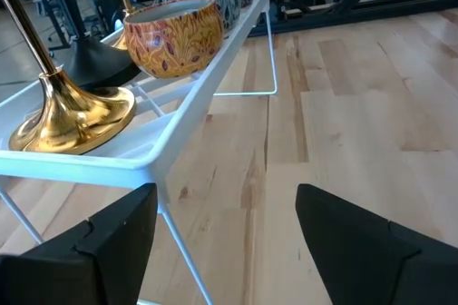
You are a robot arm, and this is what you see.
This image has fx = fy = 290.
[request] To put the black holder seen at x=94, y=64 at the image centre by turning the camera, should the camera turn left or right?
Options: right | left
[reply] left
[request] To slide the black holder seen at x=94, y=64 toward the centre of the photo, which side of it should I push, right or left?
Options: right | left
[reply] left
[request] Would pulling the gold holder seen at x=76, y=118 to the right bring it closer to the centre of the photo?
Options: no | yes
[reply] yes
